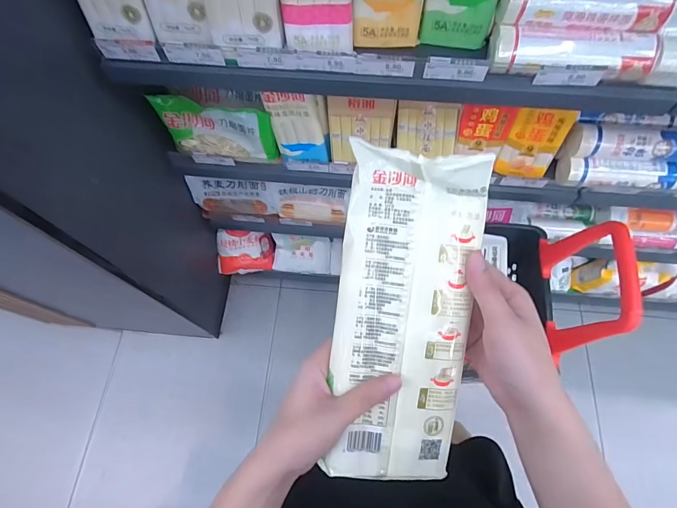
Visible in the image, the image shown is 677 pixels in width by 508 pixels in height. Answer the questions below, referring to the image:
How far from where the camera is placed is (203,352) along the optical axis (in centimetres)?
156.3

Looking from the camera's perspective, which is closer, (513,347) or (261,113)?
(513,347)

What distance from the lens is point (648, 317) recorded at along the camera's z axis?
1793 mm

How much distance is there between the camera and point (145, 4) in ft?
2.092

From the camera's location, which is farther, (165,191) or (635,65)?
(165,191)

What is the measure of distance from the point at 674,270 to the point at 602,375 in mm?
885

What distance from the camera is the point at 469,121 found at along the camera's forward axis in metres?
0.830

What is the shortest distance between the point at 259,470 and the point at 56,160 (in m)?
0.705

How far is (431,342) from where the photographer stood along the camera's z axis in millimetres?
316

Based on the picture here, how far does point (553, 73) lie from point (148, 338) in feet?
5.139

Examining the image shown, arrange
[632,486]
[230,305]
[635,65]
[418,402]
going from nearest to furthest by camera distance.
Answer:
[418,402] → [635,65] → [230,305] → [632,486]

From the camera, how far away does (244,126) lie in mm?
852

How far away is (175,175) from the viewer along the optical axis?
1.088m

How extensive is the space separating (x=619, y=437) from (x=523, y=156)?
1.777 m

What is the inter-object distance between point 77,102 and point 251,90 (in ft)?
1.132

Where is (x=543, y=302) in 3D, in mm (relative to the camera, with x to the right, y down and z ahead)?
(510, 121, 961)

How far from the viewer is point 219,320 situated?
1574 millimetres

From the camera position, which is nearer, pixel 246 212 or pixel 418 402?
pixel 418 402

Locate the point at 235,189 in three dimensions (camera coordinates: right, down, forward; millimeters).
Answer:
(-308, -192, 1150)

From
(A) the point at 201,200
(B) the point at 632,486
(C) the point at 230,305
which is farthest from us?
(B) the point at 632,486

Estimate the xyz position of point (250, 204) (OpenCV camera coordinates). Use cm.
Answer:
(-27.1, -15.4, 118.9)

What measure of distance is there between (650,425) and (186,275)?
2145mm

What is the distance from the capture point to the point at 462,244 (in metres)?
0.308
